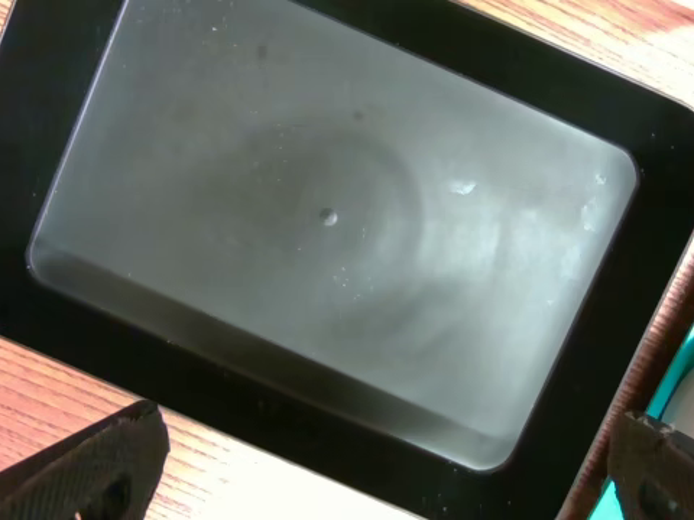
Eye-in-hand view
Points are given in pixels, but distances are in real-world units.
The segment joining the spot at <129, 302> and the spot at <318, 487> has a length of 0.129 m.
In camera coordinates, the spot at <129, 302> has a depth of 0.236 m.
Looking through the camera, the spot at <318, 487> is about 0.231 m away.
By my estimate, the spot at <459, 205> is 0.216 m from the camera.
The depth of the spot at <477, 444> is 0.220 m.
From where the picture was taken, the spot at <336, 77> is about 0.219 m away.
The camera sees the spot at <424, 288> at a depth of 0.220 m.
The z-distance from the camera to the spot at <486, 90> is 0.211 m.
